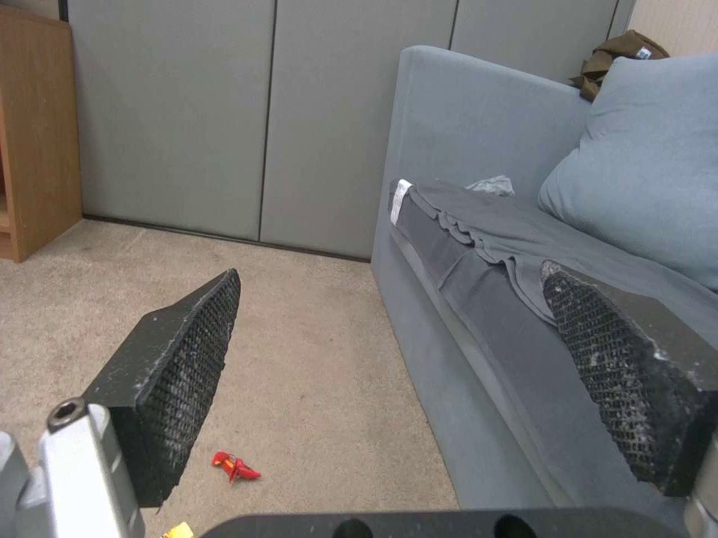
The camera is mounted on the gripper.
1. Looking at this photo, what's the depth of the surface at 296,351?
Seen from the camera, the surface at 296,351 lies at a depth of 78.6 centimetres.
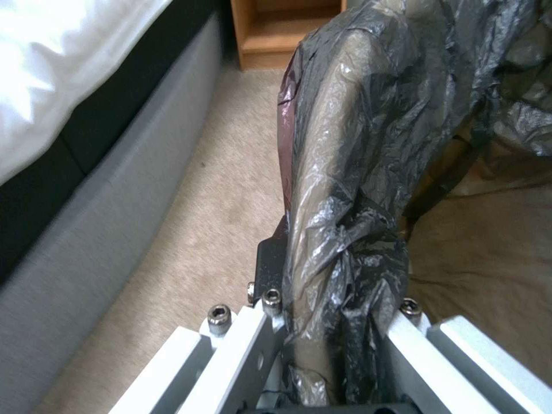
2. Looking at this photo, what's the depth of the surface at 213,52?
Seen from the camera, the surface at 213,52 lies at a depth of 101.0 centimetres.
